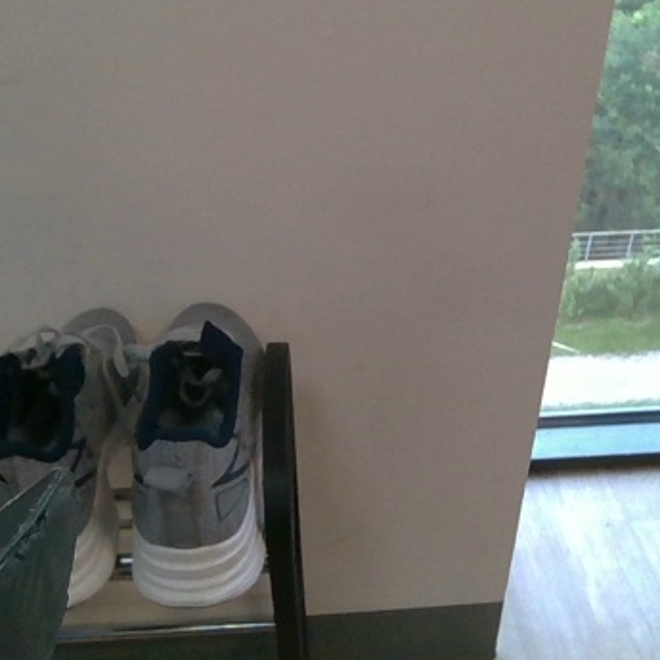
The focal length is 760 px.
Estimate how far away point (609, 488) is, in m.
1.229
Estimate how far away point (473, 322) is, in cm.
66.7
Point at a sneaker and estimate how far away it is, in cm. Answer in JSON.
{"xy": [199, 548], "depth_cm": 48.4}
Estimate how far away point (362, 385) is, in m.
0.691
